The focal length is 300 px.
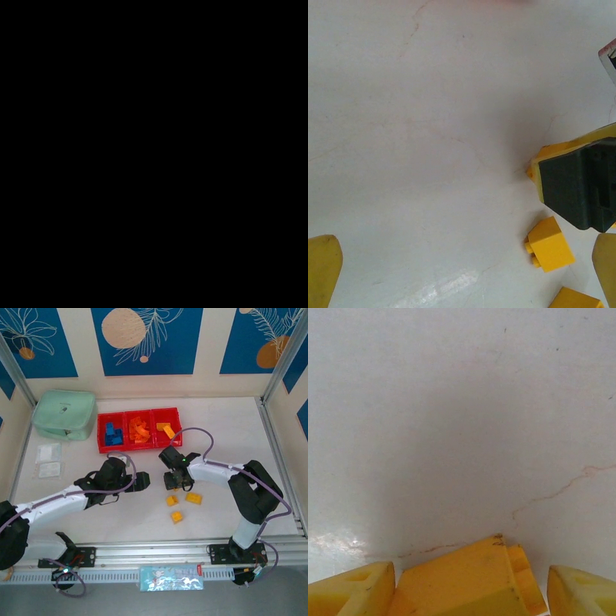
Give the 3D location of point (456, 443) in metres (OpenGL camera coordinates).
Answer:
(-0.002, 0.006, -0.097)

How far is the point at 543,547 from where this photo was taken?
102mm

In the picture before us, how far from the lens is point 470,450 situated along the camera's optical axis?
97 mm

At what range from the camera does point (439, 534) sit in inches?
4.01

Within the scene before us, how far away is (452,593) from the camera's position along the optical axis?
3.03 inches

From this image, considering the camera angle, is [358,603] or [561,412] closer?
[358,603]

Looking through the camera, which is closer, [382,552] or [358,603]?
[358,603]

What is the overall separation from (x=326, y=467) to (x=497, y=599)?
68 mm

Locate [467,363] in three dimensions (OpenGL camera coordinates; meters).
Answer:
(0.002, 0.030, -0.093)

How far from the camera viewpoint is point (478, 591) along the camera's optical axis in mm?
73

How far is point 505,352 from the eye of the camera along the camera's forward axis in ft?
0.301

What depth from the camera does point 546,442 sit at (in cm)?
9.6

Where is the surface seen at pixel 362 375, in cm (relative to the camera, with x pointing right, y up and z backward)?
(-3.1, 2.7, -9.4)

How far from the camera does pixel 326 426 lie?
9.7 cm

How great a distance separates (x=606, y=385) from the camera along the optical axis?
0.304 feet

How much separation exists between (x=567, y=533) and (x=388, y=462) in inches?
2.59

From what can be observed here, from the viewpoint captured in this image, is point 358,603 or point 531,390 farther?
point 531,390

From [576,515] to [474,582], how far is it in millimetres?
44

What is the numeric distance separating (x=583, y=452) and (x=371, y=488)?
0.234 ft

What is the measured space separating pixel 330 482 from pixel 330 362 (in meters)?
0.038

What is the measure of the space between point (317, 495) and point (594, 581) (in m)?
0.090
